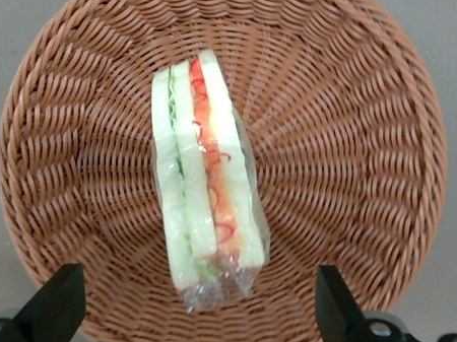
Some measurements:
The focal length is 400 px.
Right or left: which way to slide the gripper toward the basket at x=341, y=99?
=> right
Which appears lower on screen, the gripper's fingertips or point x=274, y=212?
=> the gripper's fingertips
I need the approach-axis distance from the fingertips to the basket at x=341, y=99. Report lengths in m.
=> 0.14 m
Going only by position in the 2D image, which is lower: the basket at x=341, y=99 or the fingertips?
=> the fingertips
